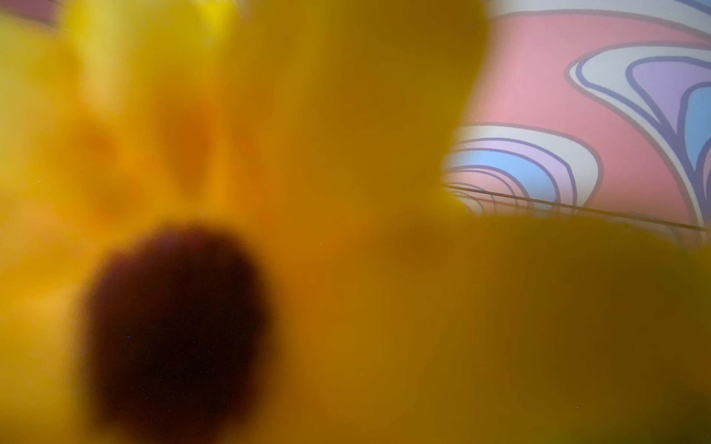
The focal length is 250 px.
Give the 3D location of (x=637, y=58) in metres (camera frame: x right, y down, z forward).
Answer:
(0.269, -0.140, 0.229)

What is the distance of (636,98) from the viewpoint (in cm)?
23.6

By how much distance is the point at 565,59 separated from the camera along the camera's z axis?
0.250 metres

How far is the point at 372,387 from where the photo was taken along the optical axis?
6.2cm

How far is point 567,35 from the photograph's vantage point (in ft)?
0.798

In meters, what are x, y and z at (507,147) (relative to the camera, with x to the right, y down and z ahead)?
(0.192, -0.082, 0.294)

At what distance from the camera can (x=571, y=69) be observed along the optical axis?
25.0 cm

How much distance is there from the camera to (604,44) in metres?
0.234

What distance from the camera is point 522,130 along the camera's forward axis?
0.283 metres

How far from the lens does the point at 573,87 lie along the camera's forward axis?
0.253 m

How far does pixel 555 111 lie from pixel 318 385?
1.115ft

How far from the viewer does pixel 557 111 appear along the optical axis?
0.866 feet

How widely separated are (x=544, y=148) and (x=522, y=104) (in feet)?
0.173

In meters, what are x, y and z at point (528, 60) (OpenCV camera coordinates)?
(0.195, -0.159, 0.263)

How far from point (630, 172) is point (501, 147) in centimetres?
11.7
